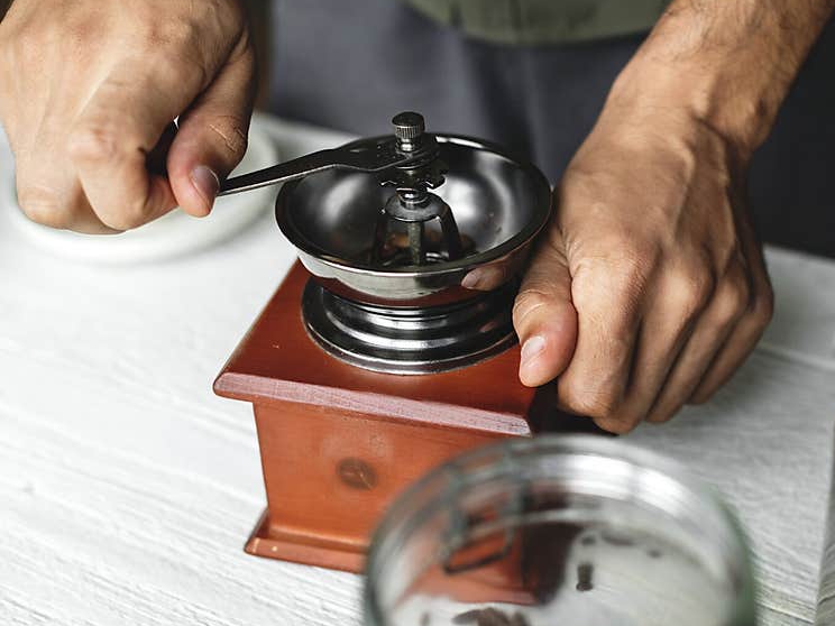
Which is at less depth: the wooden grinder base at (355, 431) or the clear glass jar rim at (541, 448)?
Should be the clear glass jar rim.
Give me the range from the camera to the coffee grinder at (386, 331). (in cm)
The depth is 61.5 centimeters.
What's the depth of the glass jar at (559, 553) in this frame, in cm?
Depth: 50.5 centimeters.
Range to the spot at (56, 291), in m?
Looks like 0.780 meters.
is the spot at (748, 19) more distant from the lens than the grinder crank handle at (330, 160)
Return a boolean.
True
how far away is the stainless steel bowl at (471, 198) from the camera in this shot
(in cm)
It's about 66.4 centimeters away.
